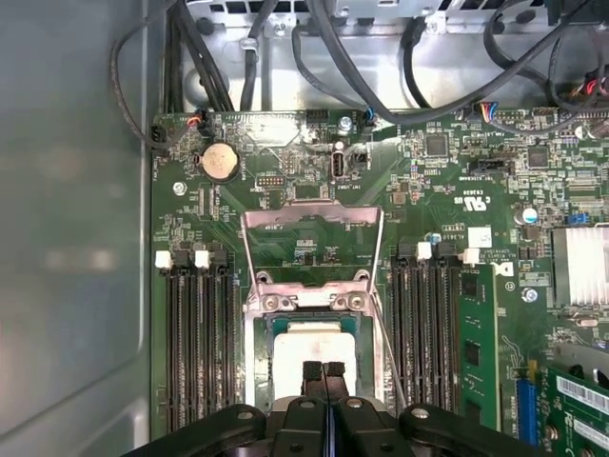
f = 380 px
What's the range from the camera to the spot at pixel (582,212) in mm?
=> 212 millimetres
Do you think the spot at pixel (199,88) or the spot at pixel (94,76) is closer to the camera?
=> The spot at pixel (94,76)
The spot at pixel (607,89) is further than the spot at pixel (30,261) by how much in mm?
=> 89 millimetres
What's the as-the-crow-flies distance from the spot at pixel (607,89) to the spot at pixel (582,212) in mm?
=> 71 millimetres
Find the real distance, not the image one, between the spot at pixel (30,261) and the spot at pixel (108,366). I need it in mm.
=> 69 millimetres
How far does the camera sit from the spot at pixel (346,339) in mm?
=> 200 millimetres
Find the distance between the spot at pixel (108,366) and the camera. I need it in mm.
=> 168 millimetres
